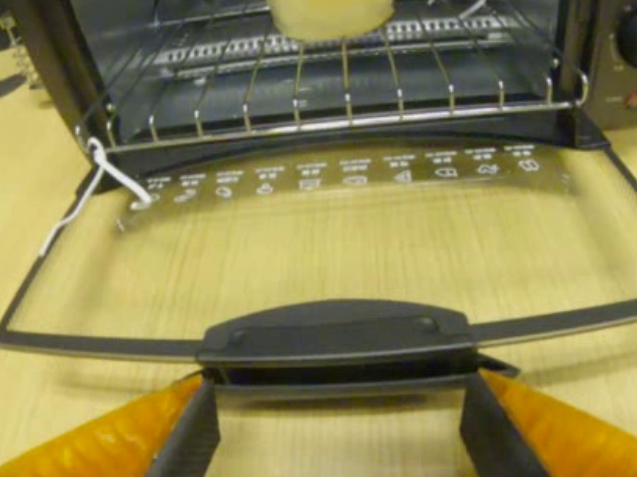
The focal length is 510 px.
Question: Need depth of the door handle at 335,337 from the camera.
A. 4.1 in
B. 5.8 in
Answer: B. 5.8 in

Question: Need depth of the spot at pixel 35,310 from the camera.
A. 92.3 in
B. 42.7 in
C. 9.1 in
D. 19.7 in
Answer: C. 9.1 in

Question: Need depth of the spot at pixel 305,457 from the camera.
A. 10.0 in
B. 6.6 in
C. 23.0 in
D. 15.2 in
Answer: B. 6.6 in

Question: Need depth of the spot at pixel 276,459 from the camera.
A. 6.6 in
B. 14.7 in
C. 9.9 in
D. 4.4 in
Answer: A. 6.6 in

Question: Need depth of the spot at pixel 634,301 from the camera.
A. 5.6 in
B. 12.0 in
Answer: A. 5.6 in

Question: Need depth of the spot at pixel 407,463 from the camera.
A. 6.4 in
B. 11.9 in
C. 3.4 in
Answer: A. 6.4 in

